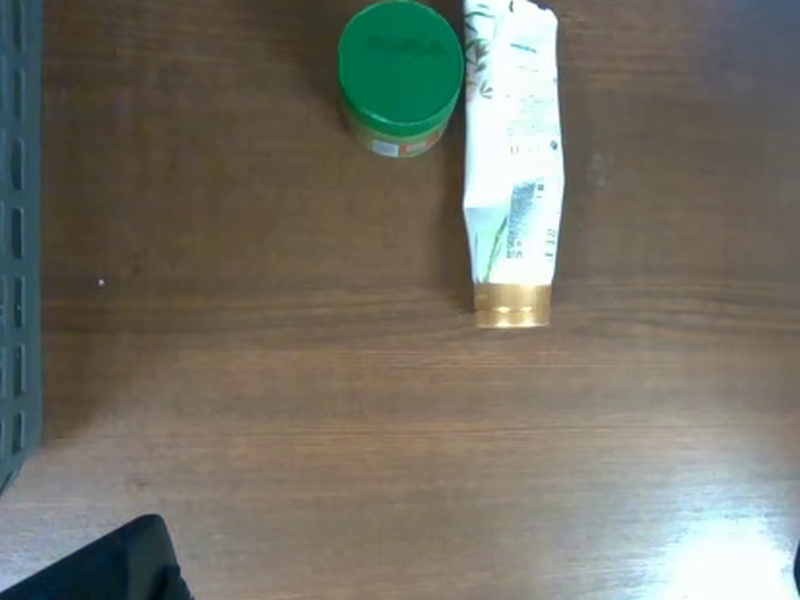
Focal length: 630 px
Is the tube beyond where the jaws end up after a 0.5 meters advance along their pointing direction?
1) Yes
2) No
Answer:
2
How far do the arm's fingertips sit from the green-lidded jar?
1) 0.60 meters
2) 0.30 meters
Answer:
2
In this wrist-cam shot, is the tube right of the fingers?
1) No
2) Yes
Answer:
2
